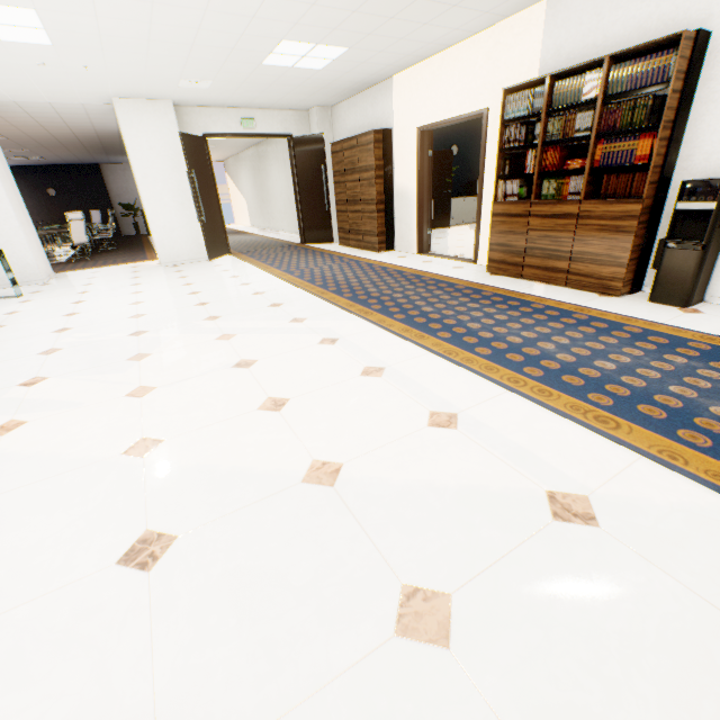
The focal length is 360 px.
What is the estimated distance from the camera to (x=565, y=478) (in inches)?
62.5

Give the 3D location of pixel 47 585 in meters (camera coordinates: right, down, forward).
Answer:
(-1.12, 0.81, 1.29)

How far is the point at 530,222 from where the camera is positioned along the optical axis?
444 cm

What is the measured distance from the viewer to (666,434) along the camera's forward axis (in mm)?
1791

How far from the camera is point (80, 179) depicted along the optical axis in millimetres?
15672

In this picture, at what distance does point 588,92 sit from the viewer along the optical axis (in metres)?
3.62

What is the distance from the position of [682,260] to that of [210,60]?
6314 mm

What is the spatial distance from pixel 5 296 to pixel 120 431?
5973mm

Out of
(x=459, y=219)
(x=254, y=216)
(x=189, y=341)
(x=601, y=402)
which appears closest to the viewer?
(x=601, y=402)

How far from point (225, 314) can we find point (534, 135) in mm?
4176

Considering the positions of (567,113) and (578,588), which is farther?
(567,113)

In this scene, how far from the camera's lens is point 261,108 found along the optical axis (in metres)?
8.05

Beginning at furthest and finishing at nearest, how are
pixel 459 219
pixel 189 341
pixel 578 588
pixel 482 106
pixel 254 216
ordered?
pixel 254 216
pixel 459 219
pixel 482 106
pixel 189 341
pixel 578 588

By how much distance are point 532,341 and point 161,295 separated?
5009 millimetres

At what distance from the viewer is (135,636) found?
1119 mm

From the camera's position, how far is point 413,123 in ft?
20.6

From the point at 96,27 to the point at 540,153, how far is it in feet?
16.8

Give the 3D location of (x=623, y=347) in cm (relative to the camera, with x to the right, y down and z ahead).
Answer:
(199, -10, 272)

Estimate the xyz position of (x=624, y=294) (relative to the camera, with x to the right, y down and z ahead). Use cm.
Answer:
(283, -70, 385)

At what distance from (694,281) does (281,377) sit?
12.5 ft

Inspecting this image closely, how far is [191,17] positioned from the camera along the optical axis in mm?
3871

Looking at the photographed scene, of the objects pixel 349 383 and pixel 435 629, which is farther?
pixel 349 383

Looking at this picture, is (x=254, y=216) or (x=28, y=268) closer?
(x=28, y=268)
